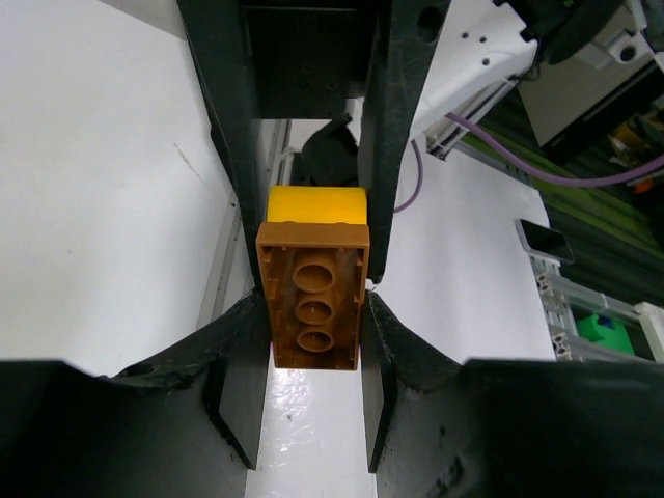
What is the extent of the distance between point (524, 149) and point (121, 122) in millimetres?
3175

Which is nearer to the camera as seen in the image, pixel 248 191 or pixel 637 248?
pixel 248 191

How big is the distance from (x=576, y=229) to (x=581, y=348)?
254.3 cm

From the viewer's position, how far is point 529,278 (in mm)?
749

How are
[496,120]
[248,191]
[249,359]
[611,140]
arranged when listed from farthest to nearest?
[611,140] → [496,120] → [248,191] → [249,359]

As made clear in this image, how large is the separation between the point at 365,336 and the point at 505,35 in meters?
0.390

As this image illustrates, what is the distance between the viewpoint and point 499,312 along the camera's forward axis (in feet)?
2.166

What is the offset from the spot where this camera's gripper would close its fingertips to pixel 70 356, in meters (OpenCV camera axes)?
(-0.225, 0.075, 0.206)

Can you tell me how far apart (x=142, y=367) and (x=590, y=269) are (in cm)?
313.3

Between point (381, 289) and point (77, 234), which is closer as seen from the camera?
point (77, 234)

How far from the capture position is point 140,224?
1.465 feet

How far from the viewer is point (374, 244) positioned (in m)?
0.138

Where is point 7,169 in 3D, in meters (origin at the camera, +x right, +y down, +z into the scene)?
(-0.329, -0.084, 0.409)

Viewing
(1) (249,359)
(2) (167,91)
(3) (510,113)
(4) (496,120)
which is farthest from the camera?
(3) (510,113)

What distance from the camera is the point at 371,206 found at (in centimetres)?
13.2

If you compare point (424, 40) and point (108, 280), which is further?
point (108, 280)

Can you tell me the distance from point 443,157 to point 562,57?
0.399 m

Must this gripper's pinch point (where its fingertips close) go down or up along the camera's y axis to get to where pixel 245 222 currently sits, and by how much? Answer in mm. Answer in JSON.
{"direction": "up", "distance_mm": 26}

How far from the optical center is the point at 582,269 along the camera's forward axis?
2621 mm

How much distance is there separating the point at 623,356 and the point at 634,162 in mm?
4361

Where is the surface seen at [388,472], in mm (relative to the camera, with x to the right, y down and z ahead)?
(10, 38, 71)

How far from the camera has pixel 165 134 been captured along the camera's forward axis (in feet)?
1.714

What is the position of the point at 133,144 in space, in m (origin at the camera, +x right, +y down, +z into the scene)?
(-0.241, -0.131, 0.491)

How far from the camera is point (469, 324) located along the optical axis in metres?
0.615

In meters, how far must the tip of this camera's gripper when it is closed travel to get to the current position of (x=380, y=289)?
0.421

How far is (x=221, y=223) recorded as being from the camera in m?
0.497

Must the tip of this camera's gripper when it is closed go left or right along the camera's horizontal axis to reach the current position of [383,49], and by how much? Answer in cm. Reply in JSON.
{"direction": "right", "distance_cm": 2.1}
